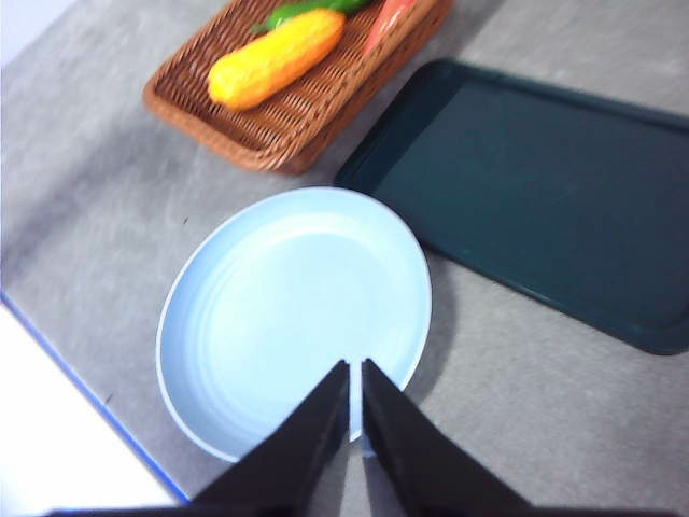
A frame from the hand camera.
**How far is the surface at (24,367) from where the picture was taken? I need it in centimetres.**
41.1 centimetres.

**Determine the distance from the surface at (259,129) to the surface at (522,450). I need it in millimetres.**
340 millimetres.

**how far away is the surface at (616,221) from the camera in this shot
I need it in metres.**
0.308 metres.

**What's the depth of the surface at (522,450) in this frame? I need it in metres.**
0.269 metres.

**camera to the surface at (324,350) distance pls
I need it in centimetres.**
33.4 centimetres.

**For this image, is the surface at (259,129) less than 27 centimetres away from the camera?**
No.

